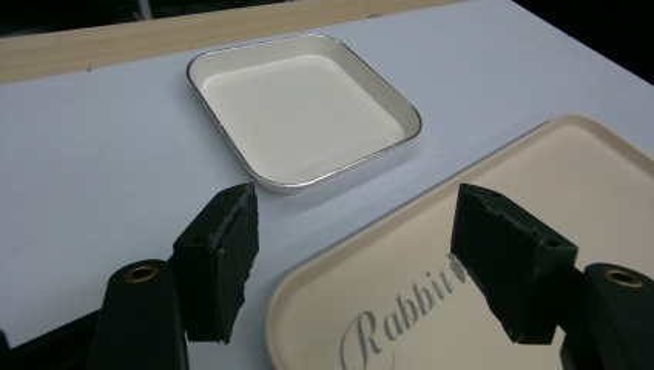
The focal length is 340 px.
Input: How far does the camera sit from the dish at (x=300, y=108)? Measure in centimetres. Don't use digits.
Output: Twenty-nine centimetres
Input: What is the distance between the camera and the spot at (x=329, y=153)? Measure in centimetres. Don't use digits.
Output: Twenty-seven centimetres
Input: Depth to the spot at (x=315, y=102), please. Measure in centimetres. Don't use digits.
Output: Thirty centimetres
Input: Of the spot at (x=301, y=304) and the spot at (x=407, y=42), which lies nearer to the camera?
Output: The spot at (x=301, y=304)
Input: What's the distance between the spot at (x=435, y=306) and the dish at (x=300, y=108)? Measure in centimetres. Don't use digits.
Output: Nineteen centimetres
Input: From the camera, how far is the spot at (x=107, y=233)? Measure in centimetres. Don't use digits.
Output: Nineteen centimetres
